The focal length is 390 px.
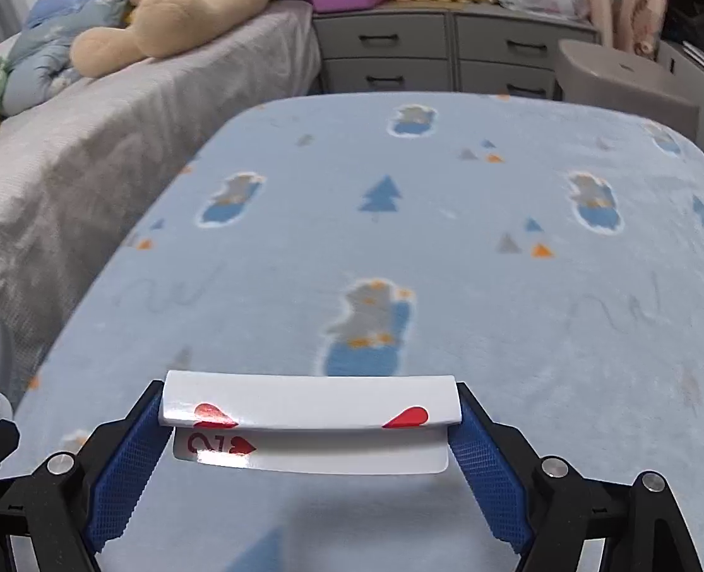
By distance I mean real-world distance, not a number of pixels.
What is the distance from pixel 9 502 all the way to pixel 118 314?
0.26 m

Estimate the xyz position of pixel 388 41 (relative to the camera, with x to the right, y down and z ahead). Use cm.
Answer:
(13.8, -78.3, 106.9)

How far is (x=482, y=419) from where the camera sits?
0.10m

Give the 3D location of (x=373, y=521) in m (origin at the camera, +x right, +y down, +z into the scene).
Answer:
(0.013, 0.115, 0.165)

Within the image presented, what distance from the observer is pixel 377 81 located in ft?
3.91

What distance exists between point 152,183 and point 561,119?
2.305ft

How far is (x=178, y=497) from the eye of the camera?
0.18 meters

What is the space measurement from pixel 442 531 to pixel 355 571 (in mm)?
46

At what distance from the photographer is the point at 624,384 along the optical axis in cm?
18.9

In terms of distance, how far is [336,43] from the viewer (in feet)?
3.66

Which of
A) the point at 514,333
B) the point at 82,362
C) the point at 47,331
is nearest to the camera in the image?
the point at 514,333

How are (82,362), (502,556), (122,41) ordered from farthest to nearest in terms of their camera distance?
(122,41) → (82,362) → (502,556)

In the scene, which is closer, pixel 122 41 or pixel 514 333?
pixel 514 333

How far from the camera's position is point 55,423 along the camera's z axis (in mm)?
211

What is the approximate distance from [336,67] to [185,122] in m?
0.69

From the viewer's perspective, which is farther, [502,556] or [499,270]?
[499,270]

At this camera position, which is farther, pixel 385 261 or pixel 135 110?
pixel 135 110

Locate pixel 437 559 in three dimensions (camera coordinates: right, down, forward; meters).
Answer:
(0.044, 0.129, 0.148)

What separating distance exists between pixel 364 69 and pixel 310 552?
1327mm

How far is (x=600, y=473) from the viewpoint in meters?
0.16

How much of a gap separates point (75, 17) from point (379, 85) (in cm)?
119.5

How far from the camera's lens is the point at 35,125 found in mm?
649

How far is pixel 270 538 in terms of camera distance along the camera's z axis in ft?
0.53
